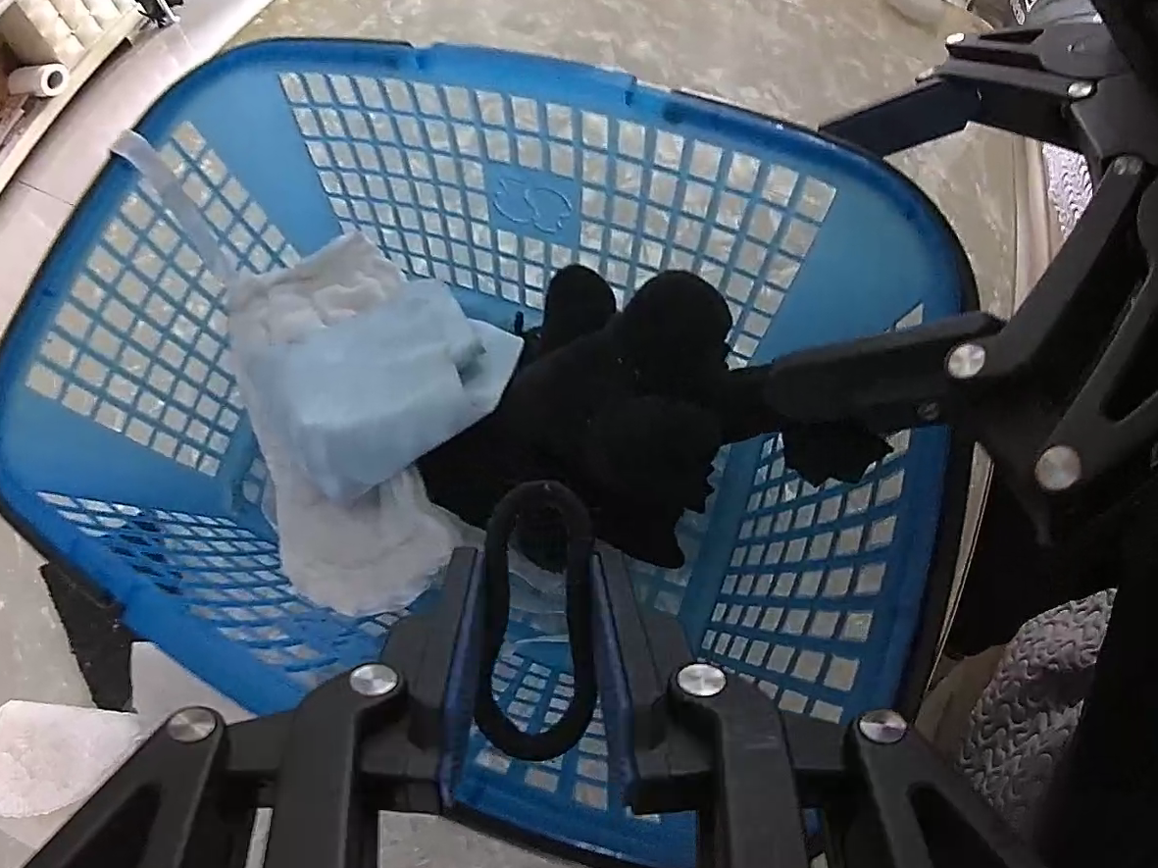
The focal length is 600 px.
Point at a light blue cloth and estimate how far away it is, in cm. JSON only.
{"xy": [379, 385], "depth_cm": 18.0}
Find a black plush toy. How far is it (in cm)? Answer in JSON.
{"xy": [647, 443], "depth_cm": 14.4}
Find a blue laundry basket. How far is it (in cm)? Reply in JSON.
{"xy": [488, 169], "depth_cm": 19.1}
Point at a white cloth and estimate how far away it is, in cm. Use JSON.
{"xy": [369, 554], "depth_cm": 17.9}
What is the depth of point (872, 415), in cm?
9.9
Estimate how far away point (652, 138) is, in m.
0.153
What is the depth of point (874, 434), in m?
0.104
